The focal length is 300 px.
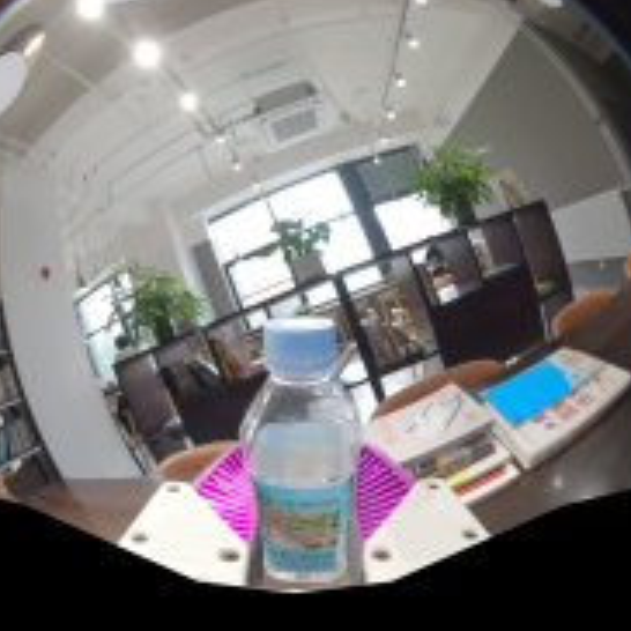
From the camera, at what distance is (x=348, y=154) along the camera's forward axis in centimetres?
557.3

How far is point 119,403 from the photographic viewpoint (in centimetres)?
280.4

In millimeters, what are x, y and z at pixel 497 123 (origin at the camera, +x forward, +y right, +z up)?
(3145, 2775, 2845)

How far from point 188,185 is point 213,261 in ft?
5.643

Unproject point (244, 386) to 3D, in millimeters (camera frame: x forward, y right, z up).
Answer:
(1535, -370, -374)

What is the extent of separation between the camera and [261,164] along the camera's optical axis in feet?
18.202

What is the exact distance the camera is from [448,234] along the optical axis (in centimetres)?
146.3

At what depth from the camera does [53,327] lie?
6.783 feet

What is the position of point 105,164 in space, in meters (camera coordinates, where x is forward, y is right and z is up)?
(3.220, -3.032, 2.249)

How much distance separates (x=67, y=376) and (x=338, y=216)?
5428 millimetres

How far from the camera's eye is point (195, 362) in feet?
5.443

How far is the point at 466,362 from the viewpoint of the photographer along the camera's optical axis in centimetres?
145.6

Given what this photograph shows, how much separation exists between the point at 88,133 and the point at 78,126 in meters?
0.294

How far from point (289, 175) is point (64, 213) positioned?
4.430 metres

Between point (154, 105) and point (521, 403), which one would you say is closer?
point (521, 403)

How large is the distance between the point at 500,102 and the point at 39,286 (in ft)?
19.870

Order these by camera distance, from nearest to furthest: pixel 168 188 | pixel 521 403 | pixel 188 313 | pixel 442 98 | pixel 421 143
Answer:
pixel 521 403 < pixel 188 313 < pixel 442 98 < pixel 168 188 < pixel 421 143

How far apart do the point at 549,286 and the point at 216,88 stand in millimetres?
4260

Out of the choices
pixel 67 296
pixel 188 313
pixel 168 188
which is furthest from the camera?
pixel 168 188

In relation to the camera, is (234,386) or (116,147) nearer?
(234,386)

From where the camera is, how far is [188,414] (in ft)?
5.217

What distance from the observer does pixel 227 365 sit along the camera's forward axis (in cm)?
157.9
